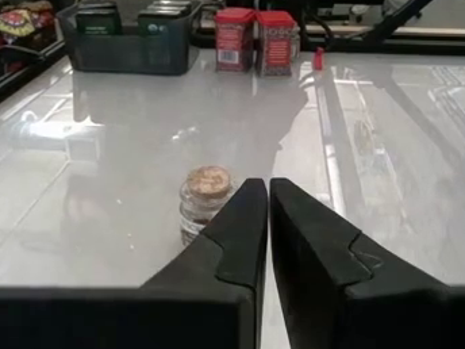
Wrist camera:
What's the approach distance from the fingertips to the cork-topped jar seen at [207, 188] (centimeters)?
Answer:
15.3 centimeters or so.
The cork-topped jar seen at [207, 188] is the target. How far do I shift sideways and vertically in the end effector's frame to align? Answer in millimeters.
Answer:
It's 24 millimeters left and 82 millimeters down.
